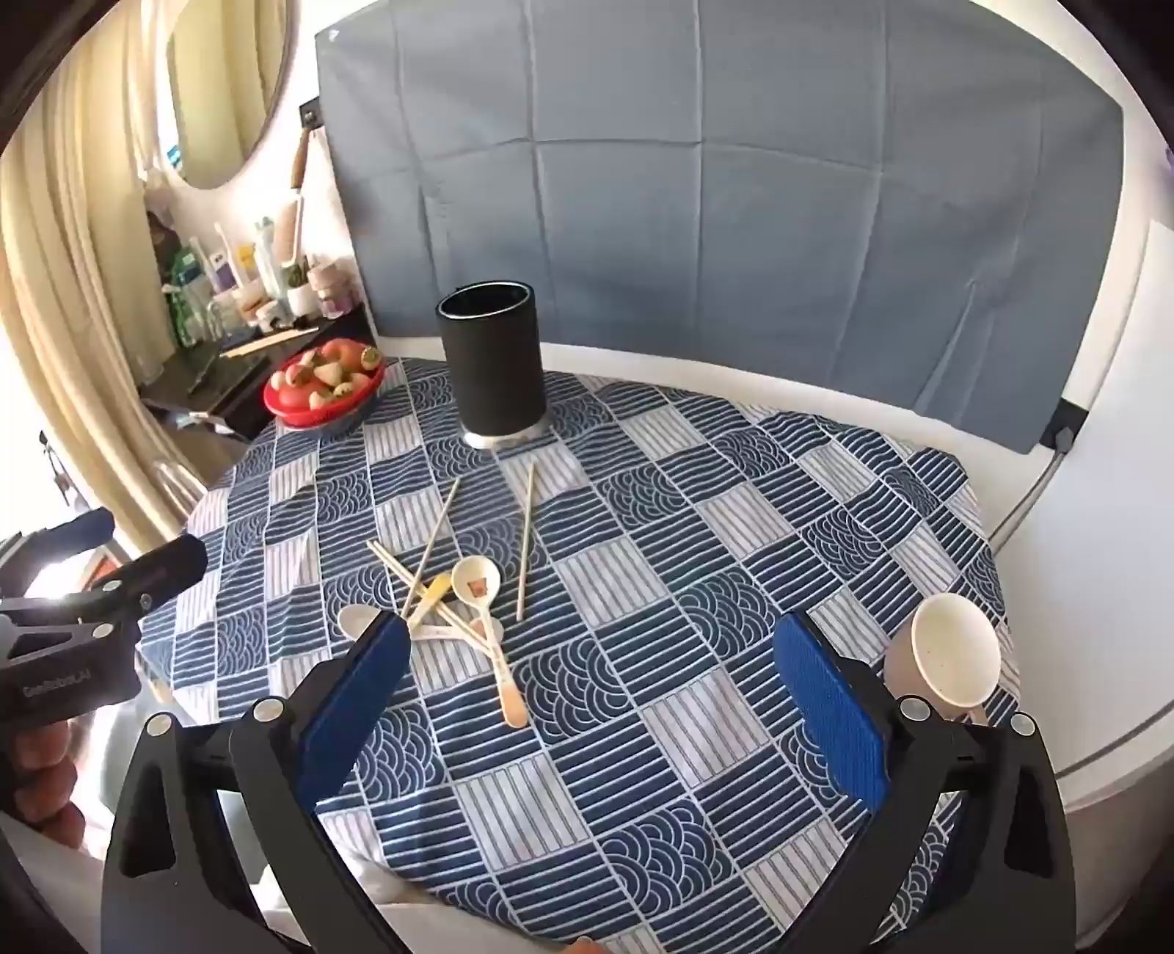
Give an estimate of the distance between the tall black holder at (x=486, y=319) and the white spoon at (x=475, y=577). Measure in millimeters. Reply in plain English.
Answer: Approximately 239 mm.
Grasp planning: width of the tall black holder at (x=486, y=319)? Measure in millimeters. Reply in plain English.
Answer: Maybe 98 mm.
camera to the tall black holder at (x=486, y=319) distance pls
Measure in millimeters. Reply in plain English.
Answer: It's about 403 mm away.
